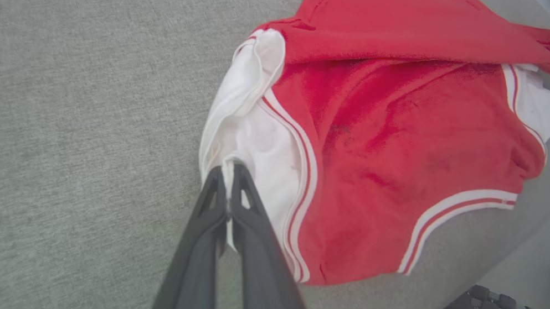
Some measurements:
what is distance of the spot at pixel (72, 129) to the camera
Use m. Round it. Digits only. 0.14
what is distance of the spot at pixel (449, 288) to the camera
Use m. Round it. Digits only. 0.22
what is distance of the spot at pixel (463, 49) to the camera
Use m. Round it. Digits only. 0.25
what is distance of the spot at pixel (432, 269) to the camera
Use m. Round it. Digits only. 0.21
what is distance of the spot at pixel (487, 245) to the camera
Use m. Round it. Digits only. 0.24
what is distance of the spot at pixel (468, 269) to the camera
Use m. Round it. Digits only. 0.23
